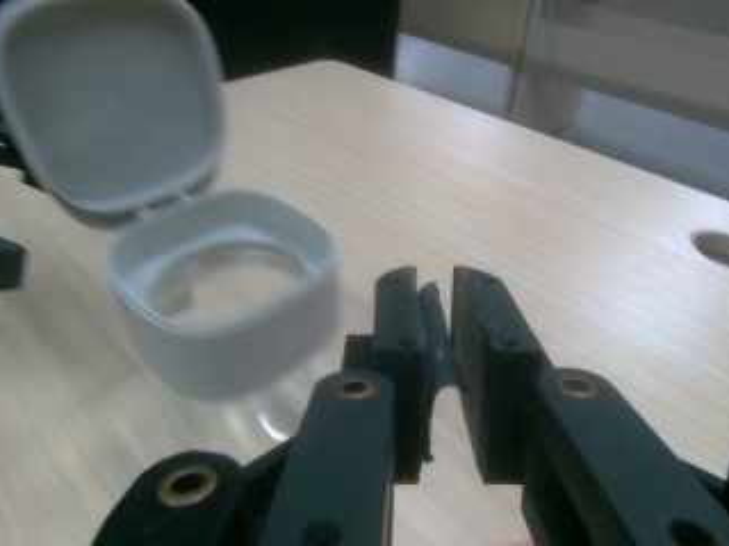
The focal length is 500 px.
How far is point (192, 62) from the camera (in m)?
0.194
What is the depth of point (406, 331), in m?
0.080
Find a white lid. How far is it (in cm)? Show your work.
Position in the image: (103, 67)
Endpoints: (1, 111), (219, 111)
Size in pixels = 219 − 1 = 218 px
Real size ≈ 7.6 cm
Depth = focal length × real size / size in pixels = 500 × 7.6 / 218 = 17.4 cm
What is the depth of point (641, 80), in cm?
153.7
